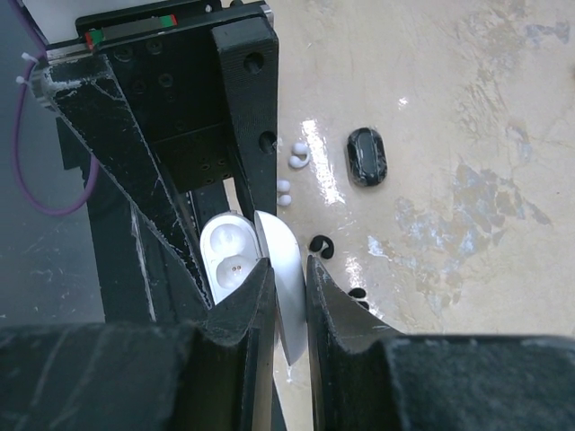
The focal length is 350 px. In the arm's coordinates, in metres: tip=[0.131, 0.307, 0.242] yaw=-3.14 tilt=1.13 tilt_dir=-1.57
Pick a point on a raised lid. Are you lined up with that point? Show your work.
Raised lid: pixel (287, 296)
Going straight down, the gripper lands at: (291, 263)
Gap right in the picture ≈ -0.001 m
Gap up in the picture ≈ -0.014 m
Picture right, in the arm's axes = (cos(yaw), sin(yaw)) = (cos(-3.14), sin(-3.14)) = (-1.000, -0.002)
Picture up, in the arm's axes = (-sin(yaw), cos(yaw)) = (0.002, -1.000)
Move = gap right × picture right + gap up × picture up = -0.001 × (-1.000, -0.002) + (-0.014) × (0.002, -1.000) = (0.001, 0.014) m
New position = tip + move = (0.131, 0.307) + (0.001, 0.014) = (0.132, 0.321) m
Length of the move = √(0.001² + 0.014²) = 0.014 m
Lined up (within 0.02 m)? 0.014 < 0.02, so yes
